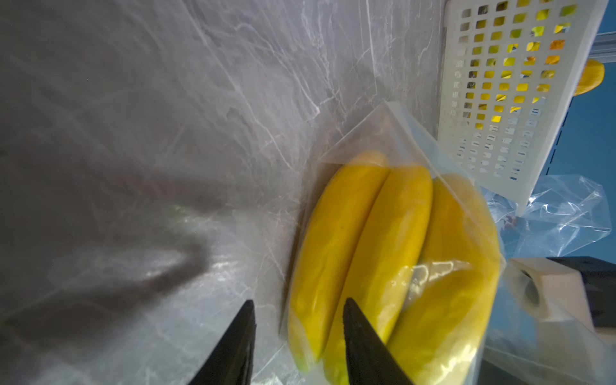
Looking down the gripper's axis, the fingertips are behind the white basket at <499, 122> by 17 cm.
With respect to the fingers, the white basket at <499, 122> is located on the right.
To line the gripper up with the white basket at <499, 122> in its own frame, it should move 21 cm right and 4 cm up.
